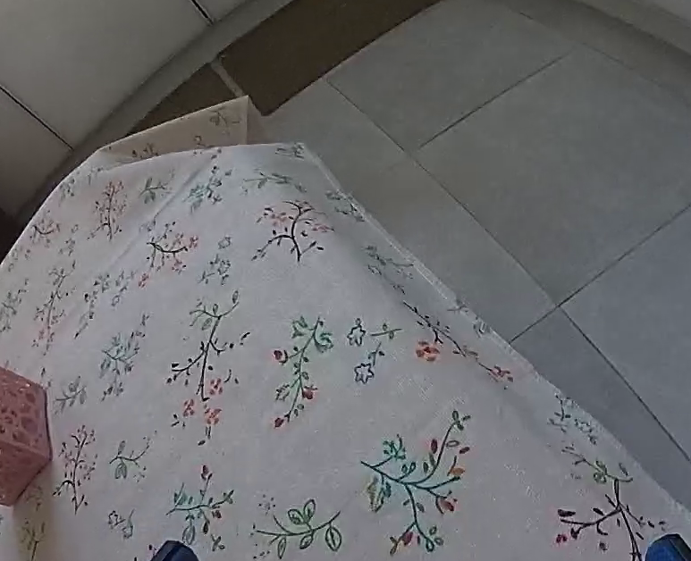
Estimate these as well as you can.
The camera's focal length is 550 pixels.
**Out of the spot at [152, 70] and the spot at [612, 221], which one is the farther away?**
the spot at [152, 70]

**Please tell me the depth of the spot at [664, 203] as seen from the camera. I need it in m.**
0.488 meters

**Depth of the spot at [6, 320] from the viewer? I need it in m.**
0.451 meters

